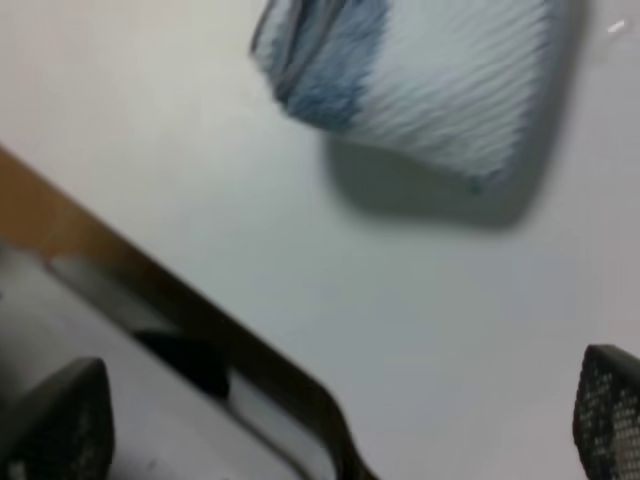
Query: What's the z-distance of the spot at pixel 129,375 from the camera? In centimeters, please.
Result: 60.1
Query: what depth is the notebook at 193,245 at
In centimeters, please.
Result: no notebook visible
Query: Locate the towel with one point.
Result: 430,84
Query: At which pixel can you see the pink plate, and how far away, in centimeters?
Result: no pink plate in this image
